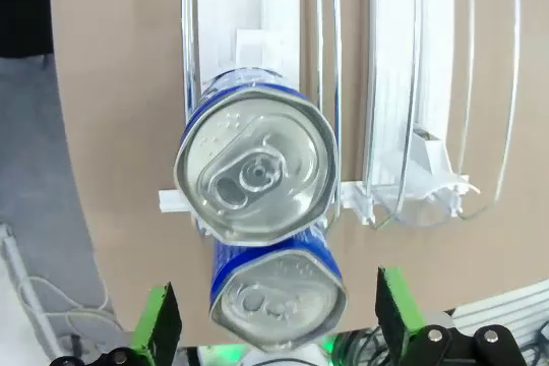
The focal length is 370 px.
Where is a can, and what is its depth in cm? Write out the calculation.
Location: (256, 170)
Edge pixels: (200, 222), (307, 102)
Size in the image = sqrt((307 - 200)^2 + (222 - 102)^2) = 161 px
True size ≈ 5.0 cm
Depth = focal length * true size / size in the image = 370 * 5.0 / 161 = 11.5 cm
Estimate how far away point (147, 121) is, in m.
0.244
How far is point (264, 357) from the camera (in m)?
0.474
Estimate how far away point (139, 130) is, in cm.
24.6
